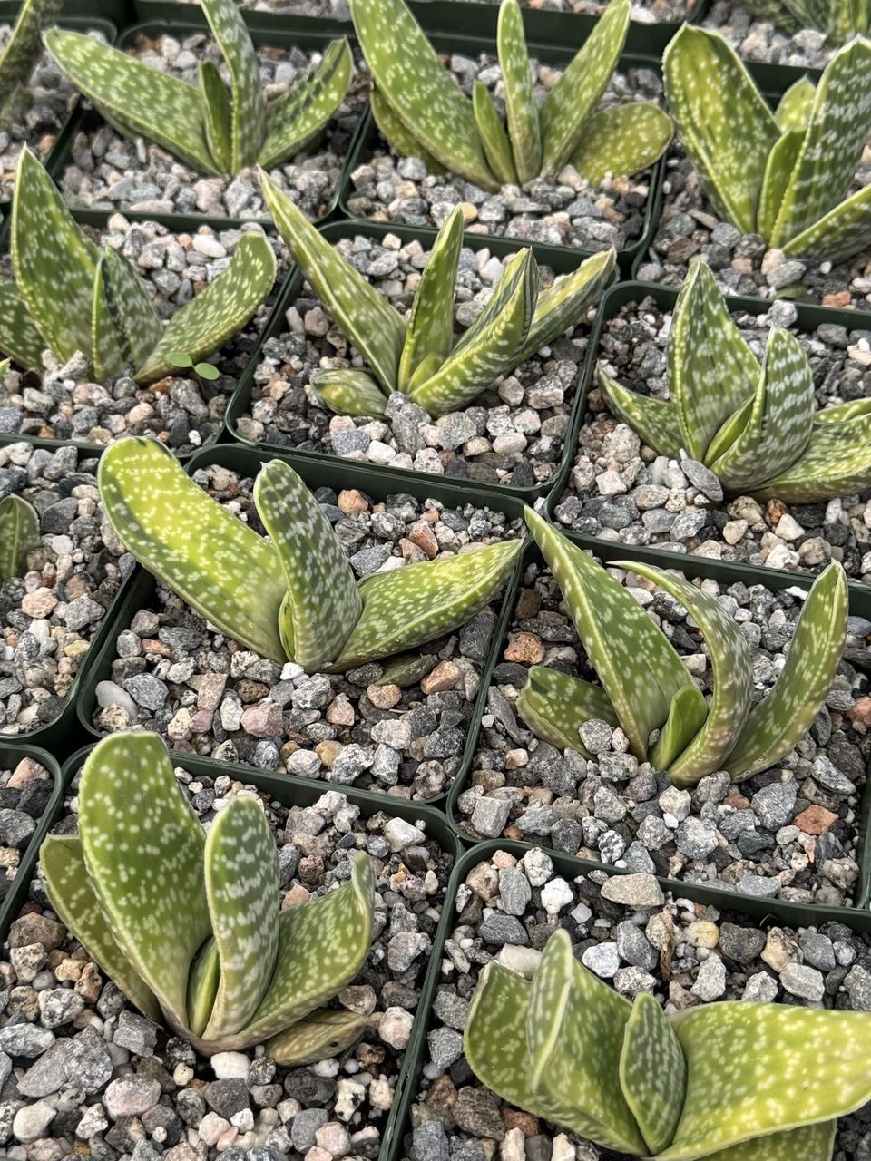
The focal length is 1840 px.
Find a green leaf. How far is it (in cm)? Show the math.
Pixel: (144, 862)
Edges: (119, 734), (179, 1027)
Span in pixels = √((179 − 119)² + (1027 − 734)²) = 299 px
Physical span ≈ 5.5 cm
Distance from the camera = focal length × physical span ÷ span in pixels = 1840 × 5.5 ÷ 299 = 33.8 cm
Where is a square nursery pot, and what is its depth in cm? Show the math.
Pixel: (289, 699)
Edges: (80, 713), (505, 601)
Span in pixels = √((505 − 80)² + (713 − 601)²) = 440 px
Physical span ≈ 9.9 cm
Distance from the camera = focal length × physical span ÷ span in pixels = 1840 × 9.9 ÷ 440 = 41.4 cm
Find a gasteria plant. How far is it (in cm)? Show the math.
Pixel: (286, 567)
Edges: (102, 497), (456, 626)
Span in pixels = √((456 − 102)² + (626 − 497)²) = 377 px
Physical span ≈ 8.4 cm
Distance from the camera = focal length × physical span ÷ span in pixels = 1840 × 8.4 ÷ 377 = 41.0 cm
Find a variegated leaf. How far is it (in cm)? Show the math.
Pixel: (797, 679)
Edges: (748, 776), (843, 570)
Span in pixels = √((843 − 748)² + (776 − 570)²) = 227 px
Physical span ≈ 4.7 cm
Distance from the camera = focal length × physical span ÷ span in pixels = 1840 × 4.7 ÷ 227 = 38.1 cm
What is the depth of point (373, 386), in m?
0.475
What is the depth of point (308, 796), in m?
0.398
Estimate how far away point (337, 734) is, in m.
0.411
